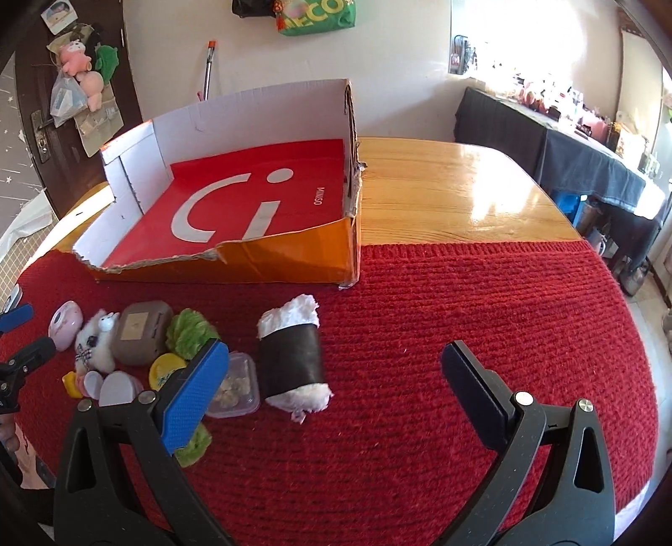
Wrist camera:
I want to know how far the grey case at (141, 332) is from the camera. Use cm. 13.0 cm
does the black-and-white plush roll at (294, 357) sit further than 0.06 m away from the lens Yes
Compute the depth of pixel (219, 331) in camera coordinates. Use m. 0.154 m
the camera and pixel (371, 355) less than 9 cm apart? No
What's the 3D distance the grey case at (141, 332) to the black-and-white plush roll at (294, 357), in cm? 10.6 cm
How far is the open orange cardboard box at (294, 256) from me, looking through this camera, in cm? 15.5 cm
